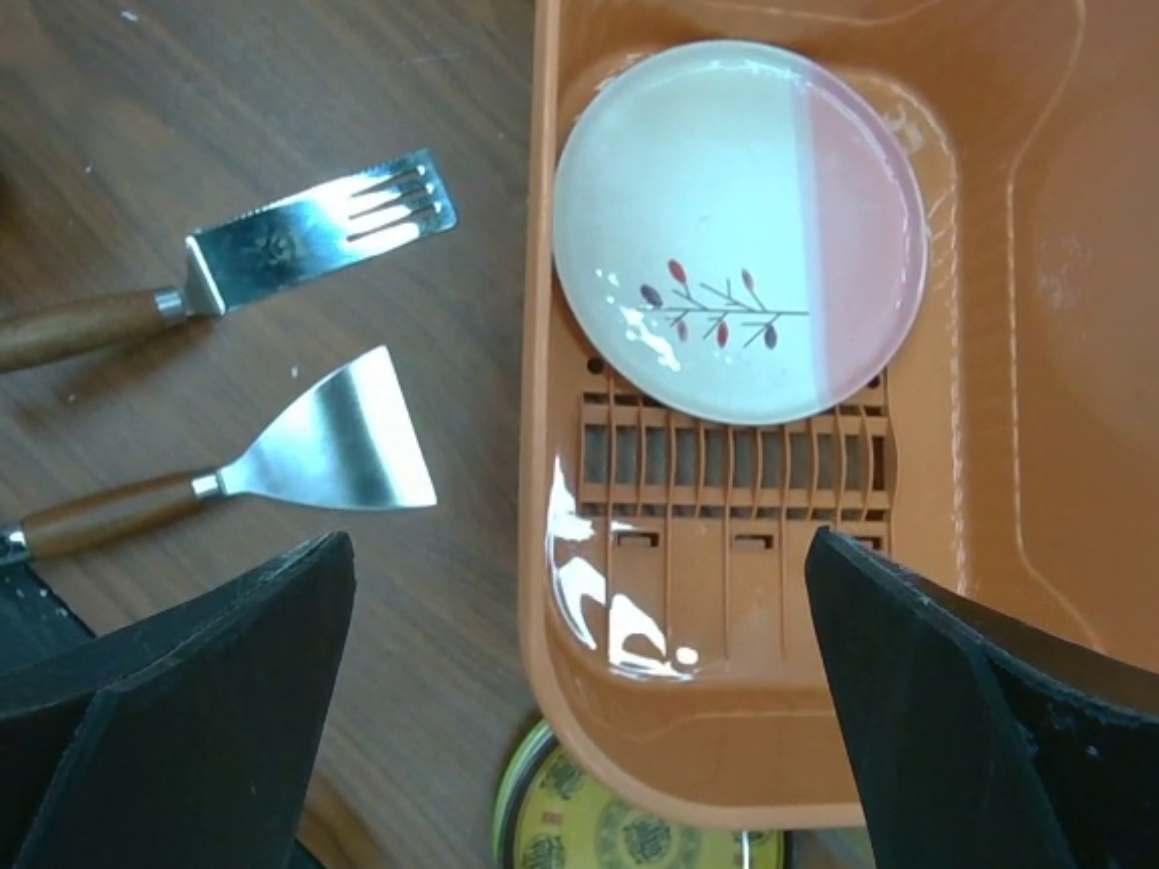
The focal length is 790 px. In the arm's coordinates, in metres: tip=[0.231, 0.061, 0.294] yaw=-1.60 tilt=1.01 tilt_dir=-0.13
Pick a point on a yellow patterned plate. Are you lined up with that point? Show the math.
Yellow patterned plate: at (584, 857)
Going straight down, the gripper lands at: (527, 548)
Offset right in the image ~ 0.042 m
Offset up in the image ~ -0.156 m
Image right, in the arm's axes = (cos(yaw), sin(yaw)) = (cos(-1.60), sin(-1.60)) = (-0.029, -1.000)
Image up, in the arm's axes = (-sin(yaw), cos(yaw)) = (1.000, -0.029)
Move = offset right * image right + offset up * image up = 0.042 * (-0.029, -1.000) + (-0.156) * (1.000, -0.029) = (-0.157, -0.037) m
New position = tip + move = (0.231, 0.061) + (-0.157, -0.037) = (0.074, 0.024) m
Length of the move = sqrt((-0.157)**2 + (-0.037)**2) = 0.161 m
Lined up (within 0.02 m)? 0.161 >= 0.02, so no
